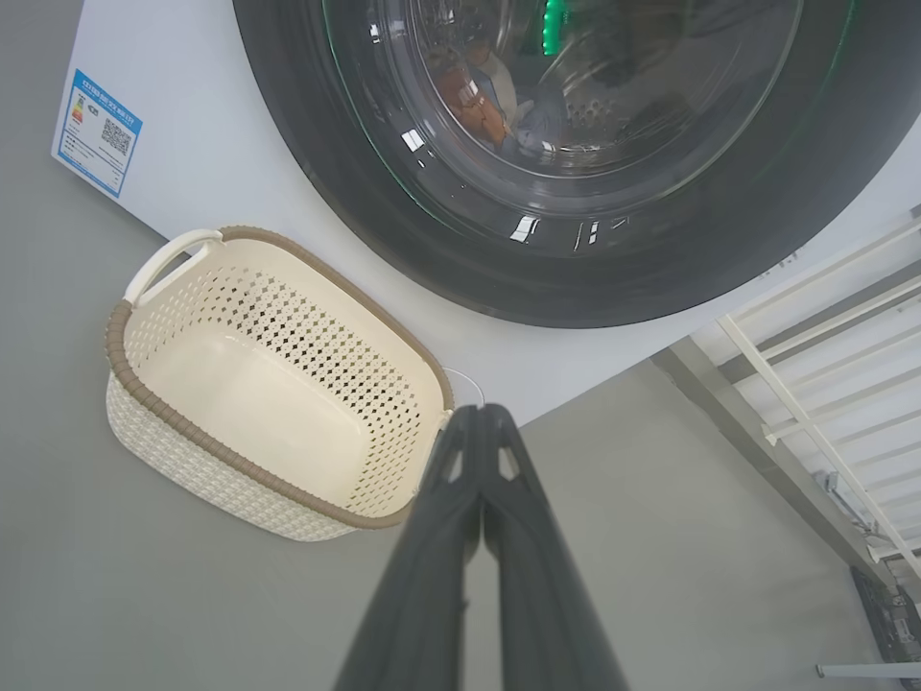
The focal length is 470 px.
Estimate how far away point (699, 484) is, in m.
1.154
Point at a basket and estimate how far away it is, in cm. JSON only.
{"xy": [278, 392], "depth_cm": 52.6}
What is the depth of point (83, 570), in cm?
33.7
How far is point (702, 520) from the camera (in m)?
1.067
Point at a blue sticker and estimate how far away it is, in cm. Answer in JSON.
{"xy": [99, 137], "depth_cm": 42.3}
